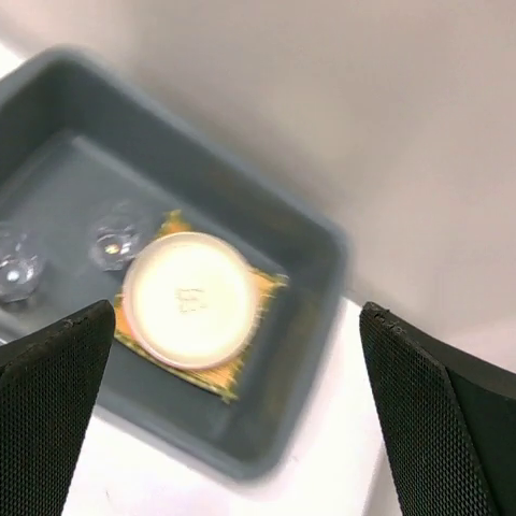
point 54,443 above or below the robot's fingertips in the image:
Below.
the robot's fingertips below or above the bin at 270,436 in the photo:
Above.
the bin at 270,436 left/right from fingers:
0.03 m right.
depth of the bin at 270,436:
0.49 m.
